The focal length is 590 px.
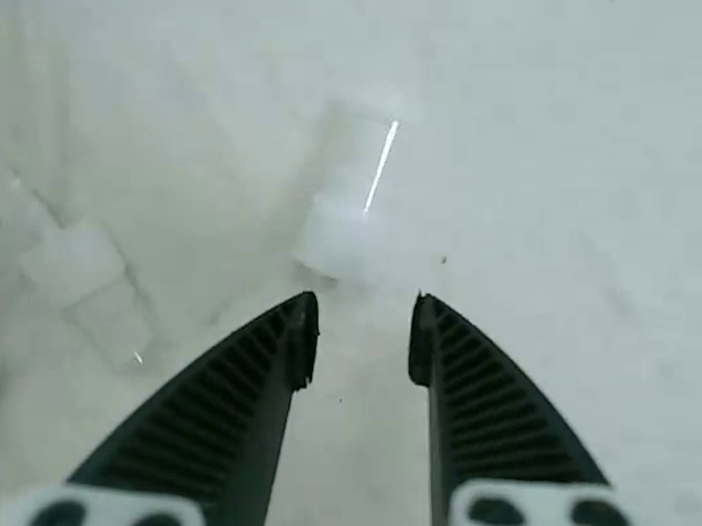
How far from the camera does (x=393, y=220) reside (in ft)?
0.551

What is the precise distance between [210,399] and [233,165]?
0.276 ft

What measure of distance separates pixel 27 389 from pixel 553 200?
169 millimetres

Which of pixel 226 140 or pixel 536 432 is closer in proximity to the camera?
pixel 536 432

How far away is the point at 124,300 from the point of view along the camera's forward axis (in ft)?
0.580

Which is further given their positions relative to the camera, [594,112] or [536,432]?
[594,112]

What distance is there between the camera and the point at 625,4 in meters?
0.151

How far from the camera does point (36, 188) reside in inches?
6.77

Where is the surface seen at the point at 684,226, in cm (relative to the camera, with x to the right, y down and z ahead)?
(9.1, -1.0, 16.3)

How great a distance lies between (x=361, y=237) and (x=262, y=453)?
0.255ft

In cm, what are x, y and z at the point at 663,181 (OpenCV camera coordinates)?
(8.4, -2.2, 16.1)

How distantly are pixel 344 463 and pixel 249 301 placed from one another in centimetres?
5.9

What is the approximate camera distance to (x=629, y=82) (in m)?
0.156

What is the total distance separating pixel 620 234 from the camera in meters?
0.165

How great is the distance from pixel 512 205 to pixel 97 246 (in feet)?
0.389

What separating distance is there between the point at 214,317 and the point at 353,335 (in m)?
0.042

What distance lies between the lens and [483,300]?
172mm

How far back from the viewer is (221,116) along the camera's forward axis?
6.51 inches

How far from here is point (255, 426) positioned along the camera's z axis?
4.01 inches

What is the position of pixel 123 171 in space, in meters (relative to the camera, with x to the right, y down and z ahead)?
(-0.065, -0.026, 0.170)
